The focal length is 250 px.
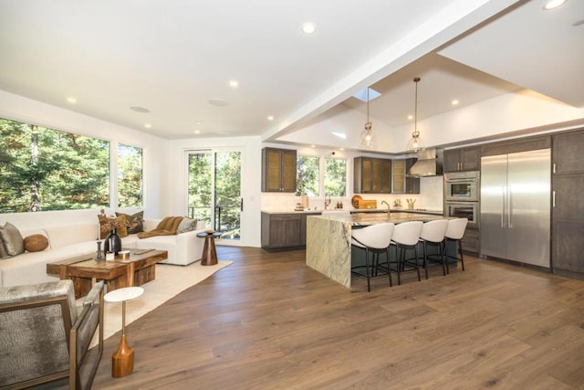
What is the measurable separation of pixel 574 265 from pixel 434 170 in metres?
2.97

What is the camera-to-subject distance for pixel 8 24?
229 centimetres

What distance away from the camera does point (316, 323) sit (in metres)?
2.63

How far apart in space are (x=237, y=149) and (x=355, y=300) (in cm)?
485

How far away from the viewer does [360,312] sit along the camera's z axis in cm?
288

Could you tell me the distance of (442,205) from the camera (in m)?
6.86

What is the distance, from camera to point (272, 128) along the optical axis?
5711 mm

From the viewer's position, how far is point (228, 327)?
256 centimetres

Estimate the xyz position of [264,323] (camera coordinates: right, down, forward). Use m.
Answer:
(-0.29, 1.33, 2.63)

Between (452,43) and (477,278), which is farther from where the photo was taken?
(477,278)

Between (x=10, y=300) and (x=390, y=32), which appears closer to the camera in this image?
(x=10, y=300)

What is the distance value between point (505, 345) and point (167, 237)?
5.01 meters

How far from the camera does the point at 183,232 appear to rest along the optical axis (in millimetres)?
4922

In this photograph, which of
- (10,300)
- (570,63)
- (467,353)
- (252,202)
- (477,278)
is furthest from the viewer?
(252,202)

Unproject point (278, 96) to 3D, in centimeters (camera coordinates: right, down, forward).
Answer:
(-20, -152, 394)

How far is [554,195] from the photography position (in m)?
4.39

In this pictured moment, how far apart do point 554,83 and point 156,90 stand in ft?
17.5

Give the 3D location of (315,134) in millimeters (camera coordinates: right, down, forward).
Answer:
(579, -1498, 6328)

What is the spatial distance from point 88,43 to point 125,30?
0.55 metres

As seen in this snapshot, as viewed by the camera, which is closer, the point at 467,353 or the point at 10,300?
the point at 10,300

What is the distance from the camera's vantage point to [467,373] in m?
1.92

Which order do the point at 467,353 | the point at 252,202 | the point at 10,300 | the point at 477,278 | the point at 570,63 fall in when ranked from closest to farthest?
the point at 10,300 < the point at 467,353 < the point at 570,63 < the point at 477,278 < the point at 252,202

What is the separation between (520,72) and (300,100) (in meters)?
2.76
